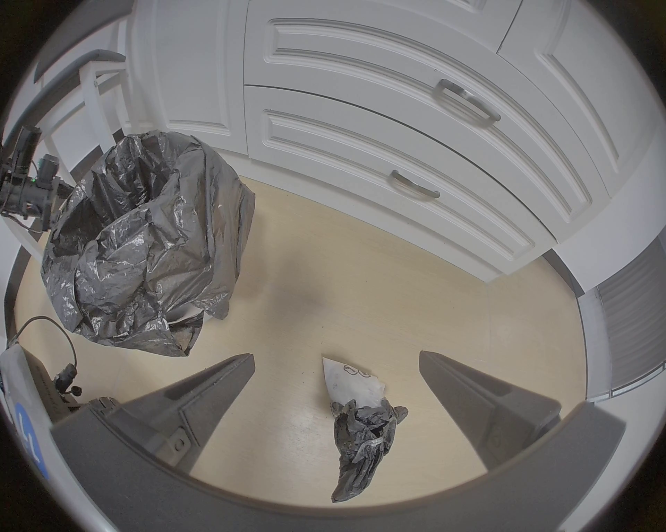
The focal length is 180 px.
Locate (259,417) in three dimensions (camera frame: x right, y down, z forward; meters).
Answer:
(-0.119, 0.247, 0.225)

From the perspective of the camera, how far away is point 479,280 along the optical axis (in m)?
0.479

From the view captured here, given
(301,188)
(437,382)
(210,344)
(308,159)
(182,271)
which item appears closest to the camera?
(437,382)

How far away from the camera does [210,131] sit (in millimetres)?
347

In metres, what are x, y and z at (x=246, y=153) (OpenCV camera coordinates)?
(-0.224, -0.288, 0.388)

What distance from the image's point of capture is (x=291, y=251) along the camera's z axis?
388 mm

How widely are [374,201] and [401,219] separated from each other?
0.275 ft

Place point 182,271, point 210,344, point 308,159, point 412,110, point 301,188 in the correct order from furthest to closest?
point 301,188
point 308,159
point 210,344
point 412,110
point 182,271

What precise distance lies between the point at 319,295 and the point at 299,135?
33.1cm

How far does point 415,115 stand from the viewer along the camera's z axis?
8.73 inches

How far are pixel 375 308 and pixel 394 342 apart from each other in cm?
7.9

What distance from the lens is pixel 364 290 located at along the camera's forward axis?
1.243 ft

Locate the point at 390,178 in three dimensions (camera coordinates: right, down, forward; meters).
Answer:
(0.118, -0.179, 0.337)

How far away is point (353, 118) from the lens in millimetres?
263

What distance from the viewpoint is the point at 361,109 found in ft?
0.802

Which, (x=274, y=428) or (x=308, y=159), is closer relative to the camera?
(x=274, y=428)

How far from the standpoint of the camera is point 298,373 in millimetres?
276

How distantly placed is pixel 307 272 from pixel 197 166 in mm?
275

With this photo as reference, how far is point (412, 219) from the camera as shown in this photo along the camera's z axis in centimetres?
39.8

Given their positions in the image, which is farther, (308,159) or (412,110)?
(308,159)

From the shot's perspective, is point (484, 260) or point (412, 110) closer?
point (412, 110)

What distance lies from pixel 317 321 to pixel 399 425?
256 mm

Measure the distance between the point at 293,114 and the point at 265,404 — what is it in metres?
0.525
